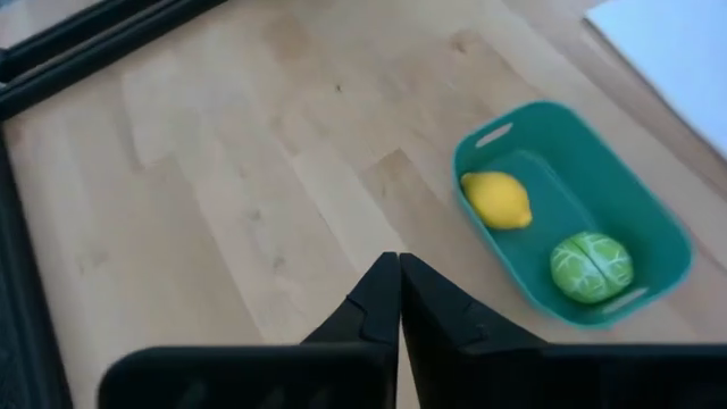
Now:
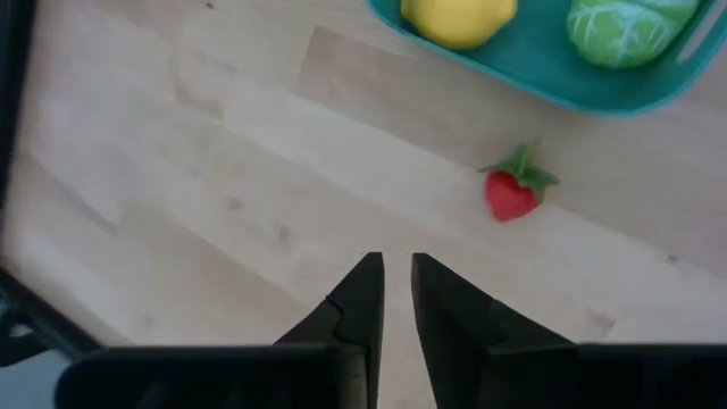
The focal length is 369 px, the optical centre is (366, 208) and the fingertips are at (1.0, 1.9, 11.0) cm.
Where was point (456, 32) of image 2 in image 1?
[489, 212]
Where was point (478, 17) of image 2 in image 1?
[508, 213]
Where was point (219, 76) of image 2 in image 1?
[311, 131]
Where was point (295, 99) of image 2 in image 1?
[355, 180]
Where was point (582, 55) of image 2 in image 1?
[552, 274]
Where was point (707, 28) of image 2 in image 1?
[625, 302]
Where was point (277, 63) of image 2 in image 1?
[358, 151]
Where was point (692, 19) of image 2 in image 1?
[619, 294]
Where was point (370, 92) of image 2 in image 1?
[408, 211]
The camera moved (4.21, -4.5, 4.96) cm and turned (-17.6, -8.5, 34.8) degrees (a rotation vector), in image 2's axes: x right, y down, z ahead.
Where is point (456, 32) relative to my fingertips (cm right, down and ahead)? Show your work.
Same point in image 1: (489, 212)
Lens distortion: small
Corrected for the turn = (489, 212) rotated by (17.6, 8.5, -34.8) degrees = (503, -2)
Shift in x = 503 - 456 = 47 px
Pixels from centre = 503 - 366 = 137 px
Depth = (focal length · move right - pixels from centre · move ahead) / shift = (369 · 4.21 - 137 · 4.96) / 47 = (1553.49 - 679.52) / 47 = 873.97 / 47 = 18.6 cm
Right of the camera = (x - centre x) · depth / focal length = (456 - 366) · 18.6 / 369 = 4.5 cm
Down from the camera = (y - centre y) · depth / focal length = (32 - 208) · 18.6 / 369 = -8.9 cm
Offset = (right, down, depth) - fingertips = (4.5, -8.9, 18.6) - (1.0, 1.9, 11.0) = (3.5, -10.8, 7.6) cm
Would closing now pinch that exact spot? no
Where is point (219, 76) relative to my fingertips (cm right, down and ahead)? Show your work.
Same point in image 1: (311, 131)
Lens distortion: small
Corrected for the turn = (311, 131) rotated by (17.6, 8.5, -34.8) degrees = (288, 46)
Shift in x = 288 - 219 = 69 px
Pixels from centre = 288 - 366 = -78 px
Depth = (focal length · move right - pixels from centre · move ahead) / shift = (369 · 4.21 - (-78) · 4.96) / 69 = (1553.49 - (-386.88)) / 69 = 1940.37 / 69 = 28.1 cm
Right of the camera = (x - centre x) · depth / focal length = (219 - 366) · 28.1 / 369 = -11.2 cm
Down from the camera = (y - centre y) · depth / focal length = (76 - 208) · 28.1 / 369 = -10.1 cm
Offset = (right, down, depth) - fingertips = (-11.2, -10.1, 28.1) - (1.0, 1.9, 11.0) = (-12.2, -12.0, 17.1) cm
Would closing now pinch that exact spot? no
